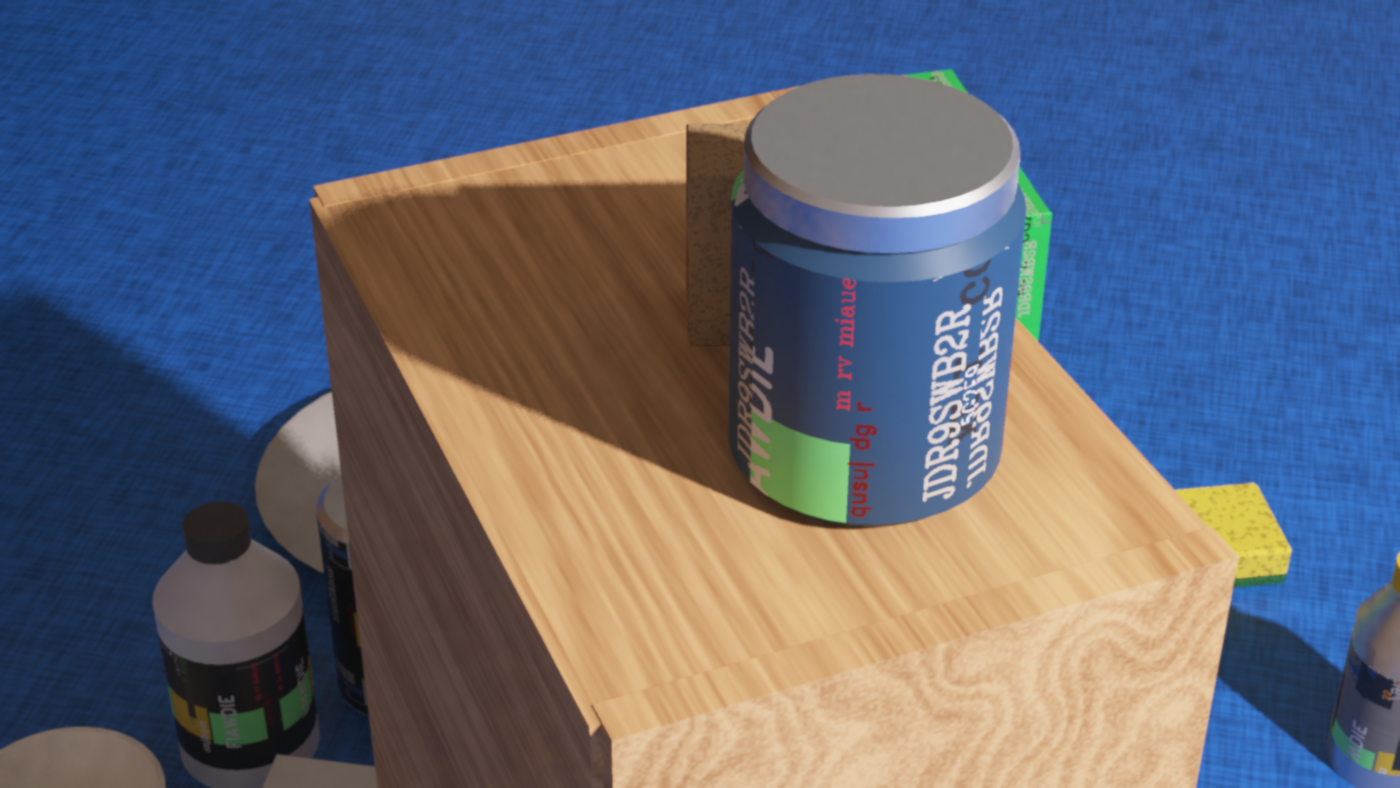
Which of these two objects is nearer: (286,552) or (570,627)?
(570,627)

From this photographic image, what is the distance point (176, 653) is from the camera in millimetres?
1083

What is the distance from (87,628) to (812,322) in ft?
2.33

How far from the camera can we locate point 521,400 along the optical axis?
2.356 ft

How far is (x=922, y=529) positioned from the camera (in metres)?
0.67

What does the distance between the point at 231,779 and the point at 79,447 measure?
11.95 inches

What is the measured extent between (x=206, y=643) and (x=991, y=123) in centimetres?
56.4

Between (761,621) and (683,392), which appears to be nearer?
(761,621)

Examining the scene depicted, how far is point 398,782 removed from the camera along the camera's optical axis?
3.051 ft

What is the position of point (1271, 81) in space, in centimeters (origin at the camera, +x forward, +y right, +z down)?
(169.9, 41.9, -22.9)

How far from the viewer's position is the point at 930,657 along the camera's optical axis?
63.1cm

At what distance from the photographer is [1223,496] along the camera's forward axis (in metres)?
1.27

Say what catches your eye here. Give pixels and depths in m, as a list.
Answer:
- jar (873, 298): 0.615 m

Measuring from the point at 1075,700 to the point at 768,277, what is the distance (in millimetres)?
155

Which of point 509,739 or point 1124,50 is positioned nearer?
point 509,739

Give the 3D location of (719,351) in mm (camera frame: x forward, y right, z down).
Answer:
(739, 6, -14)

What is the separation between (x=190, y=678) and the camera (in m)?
1.09

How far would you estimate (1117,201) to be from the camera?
1566mm
